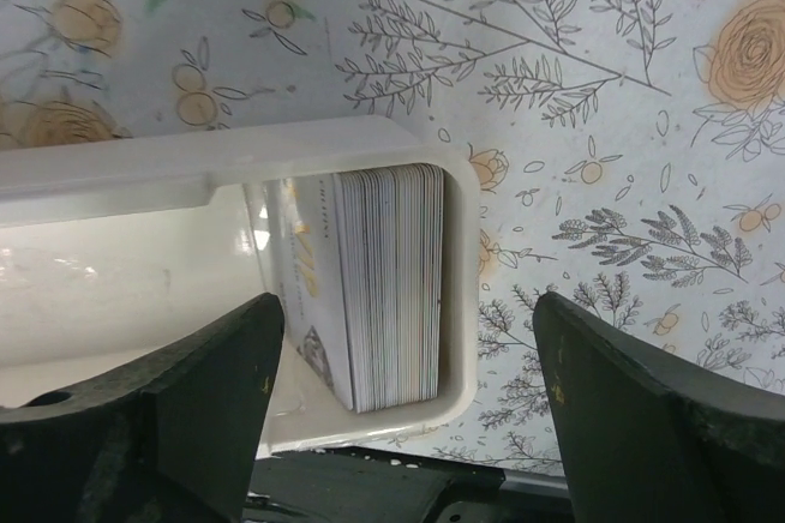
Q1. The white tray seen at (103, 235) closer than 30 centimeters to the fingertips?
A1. yes

